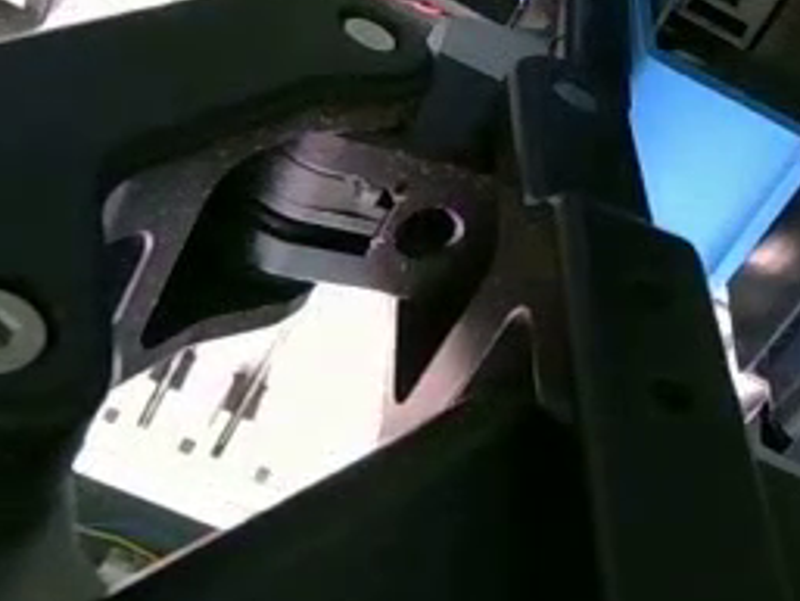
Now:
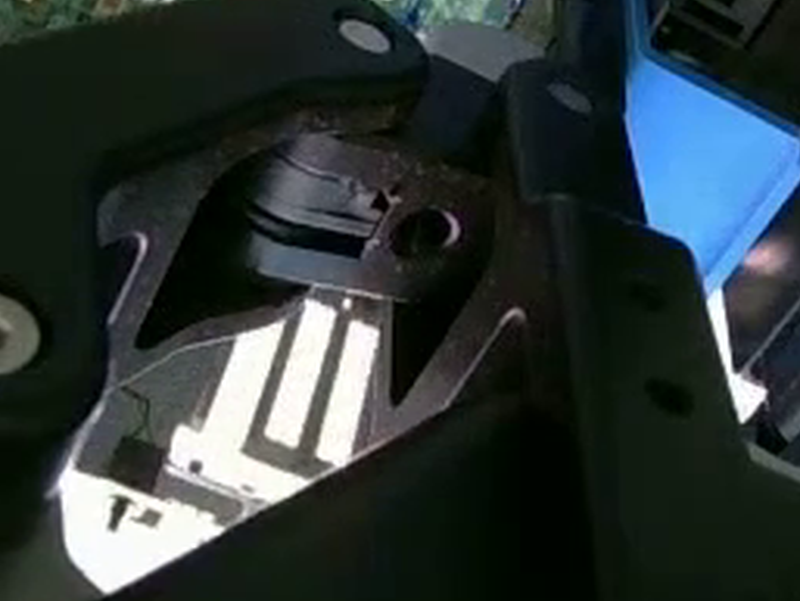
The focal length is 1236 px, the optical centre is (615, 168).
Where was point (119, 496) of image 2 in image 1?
hidden
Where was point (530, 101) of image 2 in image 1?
on the gripper
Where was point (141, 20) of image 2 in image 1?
on the gripper
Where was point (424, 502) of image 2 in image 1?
on the gripper
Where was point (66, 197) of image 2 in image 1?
on the gripper
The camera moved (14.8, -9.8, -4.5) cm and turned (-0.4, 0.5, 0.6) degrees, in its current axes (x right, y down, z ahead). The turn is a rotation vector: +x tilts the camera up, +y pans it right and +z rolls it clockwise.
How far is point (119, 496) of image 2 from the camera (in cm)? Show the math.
Same point in image 1: hidden, so can't triangulate
Estimated depth ~ 38.4 cm
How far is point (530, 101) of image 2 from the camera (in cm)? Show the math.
Same point in image 1: it moves with the camera, so can't triangulate
Estimated depth ~ 11.6 cm
